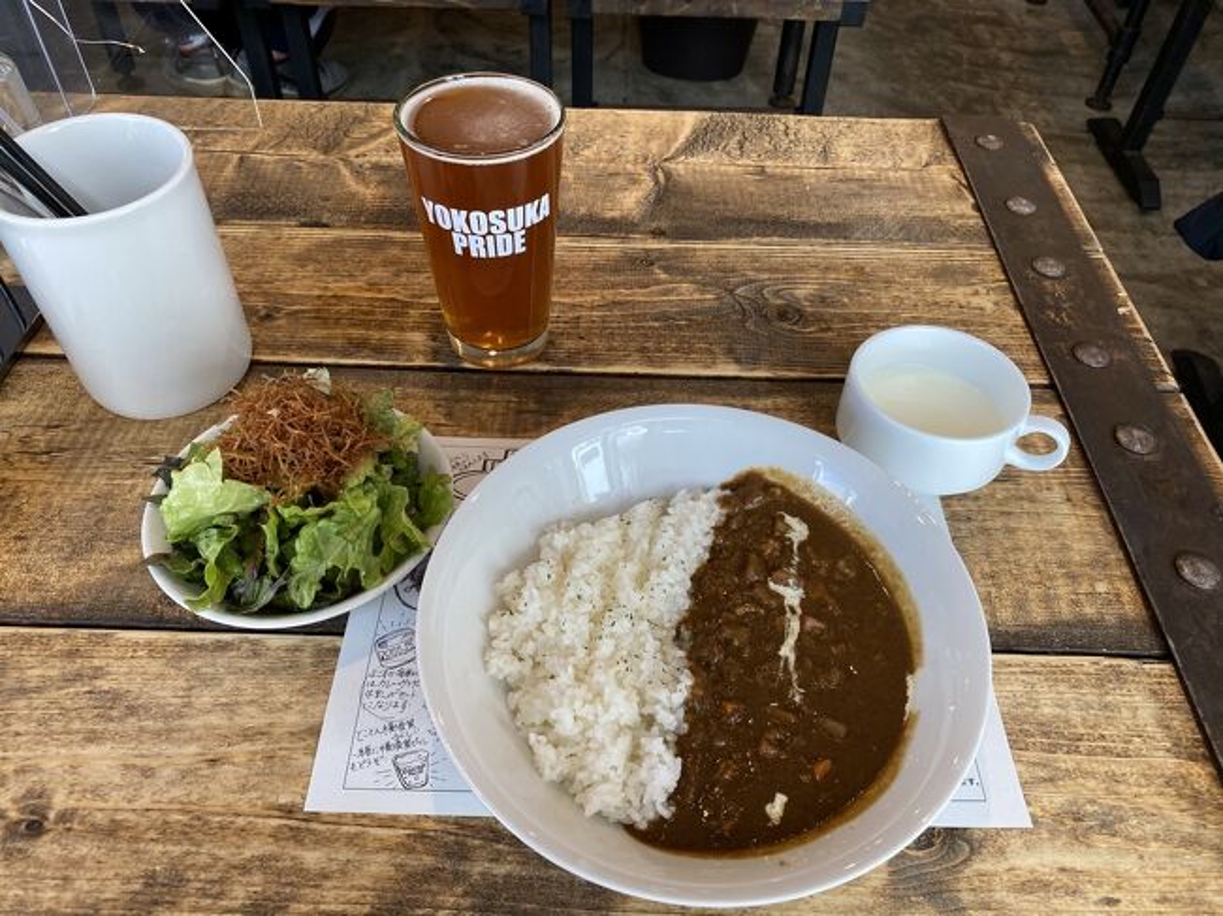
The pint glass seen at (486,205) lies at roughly 66.0 centimetres from the camera.
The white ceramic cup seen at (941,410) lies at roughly 69.6 centimetres from the camera.
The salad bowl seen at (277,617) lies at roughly 59.1 centimetres from the camera.
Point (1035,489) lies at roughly 69.5 centimetres from the camera.
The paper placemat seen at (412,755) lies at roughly 58.5 centimetres from the camera.
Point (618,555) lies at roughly 63.3 centimetres from the camera.
